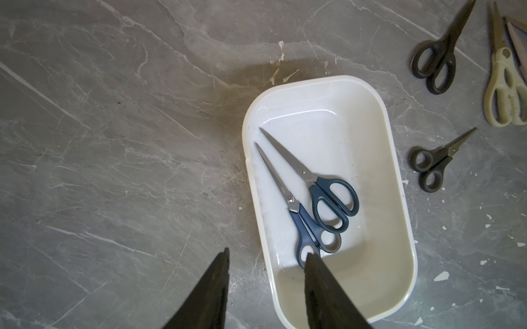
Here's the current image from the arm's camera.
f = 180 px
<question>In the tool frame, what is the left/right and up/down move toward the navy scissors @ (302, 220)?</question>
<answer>0.051 m to the right / 0.092 m down</answer>
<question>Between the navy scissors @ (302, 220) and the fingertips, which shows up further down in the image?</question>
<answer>the fingertips</answer>
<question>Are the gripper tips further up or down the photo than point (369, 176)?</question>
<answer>down</answer>
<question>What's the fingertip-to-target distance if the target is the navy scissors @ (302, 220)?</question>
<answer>0.164 m</answer>
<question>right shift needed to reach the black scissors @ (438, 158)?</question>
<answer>yes</answer>
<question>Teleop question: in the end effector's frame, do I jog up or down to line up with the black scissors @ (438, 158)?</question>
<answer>down</answer>
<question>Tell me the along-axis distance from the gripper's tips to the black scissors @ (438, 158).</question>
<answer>0.186 m</answer>
